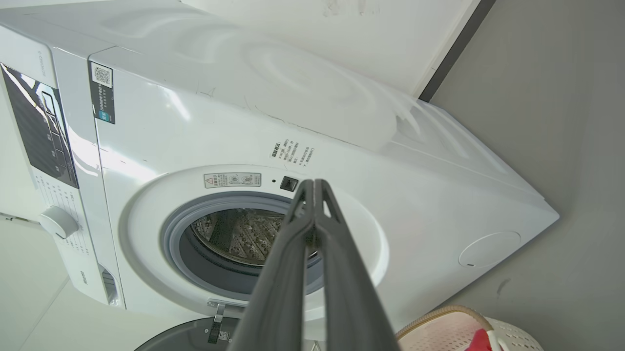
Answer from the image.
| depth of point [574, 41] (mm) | 459 |
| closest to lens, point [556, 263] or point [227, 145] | point [227, 145] |
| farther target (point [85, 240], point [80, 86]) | point [85, 240] |
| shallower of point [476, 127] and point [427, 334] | point [427, 334] |
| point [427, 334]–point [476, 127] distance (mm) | 541 |
